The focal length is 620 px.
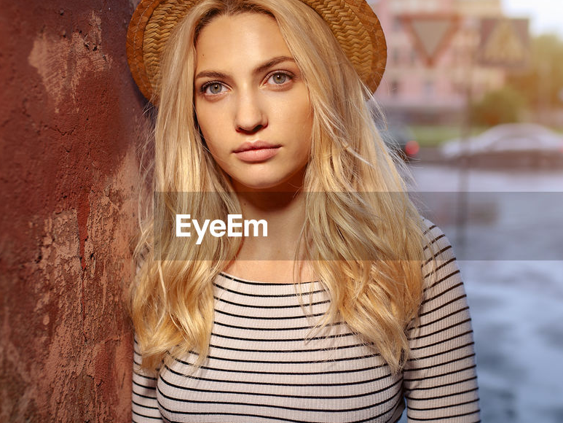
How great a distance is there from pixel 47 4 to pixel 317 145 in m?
0.67

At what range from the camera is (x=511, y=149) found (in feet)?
60.7

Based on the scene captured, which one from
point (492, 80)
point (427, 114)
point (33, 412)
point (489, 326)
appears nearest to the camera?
point (33, 412)

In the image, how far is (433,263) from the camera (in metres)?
1.50

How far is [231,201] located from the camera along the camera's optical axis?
1705 millimetres

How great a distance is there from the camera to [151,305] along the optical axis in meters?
1.53

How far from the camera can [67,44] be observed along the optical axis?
1.21 meters

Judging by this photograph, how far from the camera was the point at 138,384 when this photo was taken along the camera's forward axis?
156 centimetres

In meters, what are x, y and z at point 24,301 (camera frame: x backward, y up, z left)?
(-1.08, -0.16, 0.44)

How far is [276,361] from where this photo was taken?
142 centimetres

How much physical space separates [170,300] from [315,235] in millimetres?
385

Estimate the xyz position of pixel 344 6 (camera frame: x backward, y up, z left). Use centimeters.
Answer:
(-149, 49, -15)

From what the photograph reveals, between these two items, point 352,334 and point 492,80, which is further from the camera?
point 492,80

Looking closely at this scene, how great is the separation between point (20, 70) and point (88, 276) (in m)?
0.47

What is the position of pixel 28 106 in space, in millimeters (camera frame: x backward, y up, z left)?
(-1060, 177, 425)

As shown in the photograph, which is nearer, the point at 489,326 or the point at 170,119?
the point at 170,119

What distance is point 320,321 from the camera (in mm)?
1450

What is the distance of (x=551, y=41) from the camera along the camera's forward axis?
2066 inches

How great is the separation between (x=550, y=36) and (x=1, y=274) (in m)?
58.6

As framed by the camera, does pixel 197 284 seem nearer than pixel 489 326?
Yes

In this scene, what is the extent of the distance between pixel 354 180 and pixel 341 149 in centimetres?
12

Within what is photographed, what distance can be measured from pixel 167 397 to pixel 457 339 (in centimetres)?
70

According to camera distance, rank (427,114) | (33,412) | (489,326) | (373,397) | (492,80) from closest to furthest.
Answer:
(33,412)
(373,397)
(489,326)
(427,114)
(492,80)
